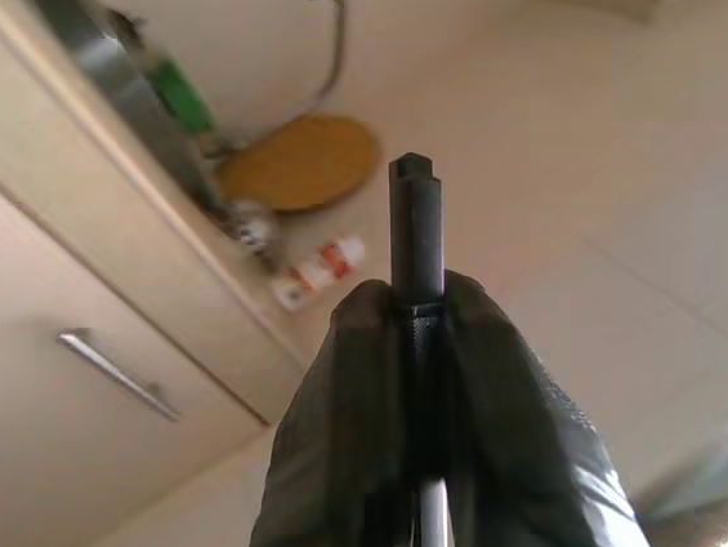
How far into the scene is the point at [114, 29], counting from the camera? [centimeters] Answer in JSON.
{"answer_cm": 75.6}
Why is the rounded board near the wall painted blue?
It isn't blue; it's orange-brown.
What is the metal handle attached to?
A pale cabinet front.
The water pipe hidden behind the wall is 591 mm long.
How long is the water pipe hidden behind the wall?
591 mm
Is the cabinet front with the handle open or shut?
It appears to be shut.
